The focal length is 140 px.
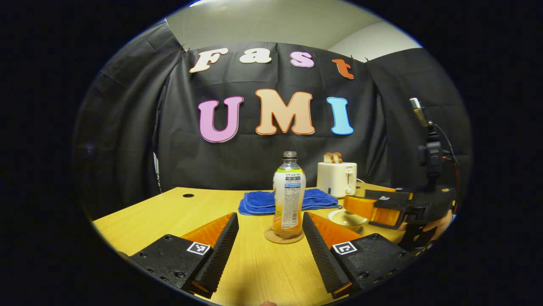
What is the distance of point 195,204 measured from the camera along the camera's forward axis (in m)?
0.391

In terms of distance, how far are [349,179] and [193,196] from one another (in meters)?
0.646

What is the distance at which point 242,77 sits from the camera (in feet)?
2.331

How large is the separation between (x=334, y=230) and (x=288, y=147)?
68.7cm

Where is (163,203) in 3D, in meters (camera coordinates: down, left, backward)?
(0.193, 0.381, -0.339)

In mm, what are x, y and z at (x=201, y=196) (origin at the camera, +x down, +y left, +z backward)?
(192, 293, -489)

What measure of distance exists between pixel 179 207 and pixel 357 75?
1600mm

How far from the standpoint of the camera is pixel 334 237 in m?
0.080

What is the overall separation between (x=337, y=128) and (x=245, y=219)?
0.841m

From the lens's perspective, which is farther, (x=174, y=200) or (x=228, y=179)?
(x=228, y=179)

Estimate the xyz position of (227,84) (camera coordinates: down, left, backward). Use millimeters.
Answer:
(-489, 268, -690)

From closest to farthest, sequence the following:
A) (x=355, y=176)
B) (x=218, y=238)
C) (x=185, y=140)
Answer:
(x=218, y=238) < (x=355, y=176) < (x=185, y=140)

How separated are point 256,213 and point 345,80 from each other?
49.64 inches

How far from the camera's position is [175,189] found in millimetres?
548

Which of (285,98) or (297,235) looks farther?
(285,98)

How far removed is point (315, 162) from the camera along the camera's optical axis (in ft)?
2.585

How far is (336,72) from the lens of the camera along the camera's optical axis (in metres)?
0.901

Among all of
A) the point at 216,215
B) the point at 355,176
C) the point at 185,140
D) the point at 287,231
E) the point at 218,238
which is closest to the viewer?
the point at 218,238

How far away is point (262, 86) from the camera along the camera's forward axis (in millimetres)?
740

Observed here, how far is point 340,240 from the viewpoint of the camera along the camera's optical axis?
7.3 centimetres

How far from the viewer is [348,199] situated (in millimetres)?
252

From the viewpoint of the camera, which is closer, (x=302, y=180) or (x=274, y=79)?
(x=302, y=180)

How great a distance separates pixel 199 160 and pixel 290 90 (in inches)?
28.87
